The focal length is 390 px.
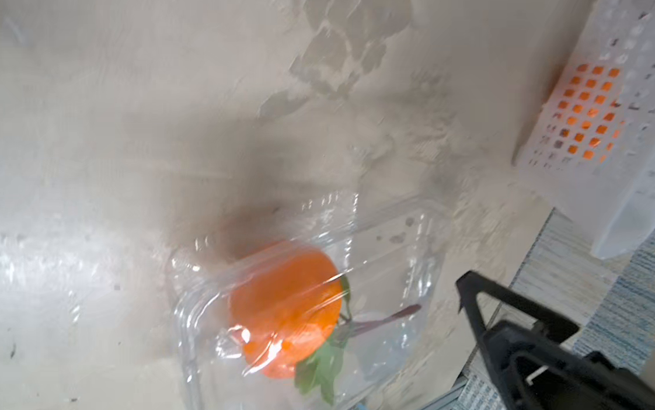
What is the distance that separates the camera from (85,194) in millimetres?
159

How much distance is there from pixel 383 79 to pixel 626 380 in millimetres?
191

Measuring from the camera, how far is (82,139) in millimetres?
151

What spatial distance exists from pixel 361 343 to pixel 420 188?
0.508 ft

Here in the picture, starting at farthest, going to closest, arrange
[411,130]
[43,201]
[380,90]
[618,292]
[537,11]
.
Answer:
1. [618,292]
2. [537,11]
3. [411,130]
4. [380,90]
5. [43,201]

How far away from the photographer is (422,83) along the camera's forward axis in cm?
28.2

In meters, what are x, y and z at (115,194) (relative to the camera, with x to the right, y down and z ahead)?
(-0.096, -0.004, 0.168)

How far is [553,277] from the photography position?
2.138ft

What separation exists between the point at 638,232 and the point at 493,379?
1.467 feet

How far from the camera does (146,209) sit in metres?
0.181

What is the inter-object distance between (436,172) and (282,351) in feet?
0.663

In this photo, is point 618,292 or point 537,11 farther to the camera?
point 618,292

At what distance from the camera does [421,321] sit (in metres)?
0.454

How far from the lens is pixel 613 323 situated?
23.50 inches

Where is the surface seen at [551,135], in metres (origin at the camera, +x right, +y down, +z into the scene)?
(0.212, -0.060, 0.412)

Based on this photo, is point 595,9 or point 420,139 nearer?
point 420,139

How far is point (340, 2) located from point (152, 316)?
0.187 metres

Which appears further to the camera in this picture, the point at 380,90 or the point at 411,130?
the point at 411,130

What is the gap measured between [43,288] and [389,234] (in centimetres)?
24.8

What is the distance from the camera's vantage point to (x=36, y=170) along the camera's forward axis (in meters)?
0.143

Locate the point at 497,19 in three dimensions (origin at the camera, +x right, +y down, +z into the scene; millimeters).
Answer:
(119, -123, 309)

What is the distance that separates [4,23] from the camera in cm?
12.2

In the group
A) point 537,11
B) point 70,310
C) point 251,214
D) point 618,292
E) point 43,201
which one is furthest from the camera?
point 618,292
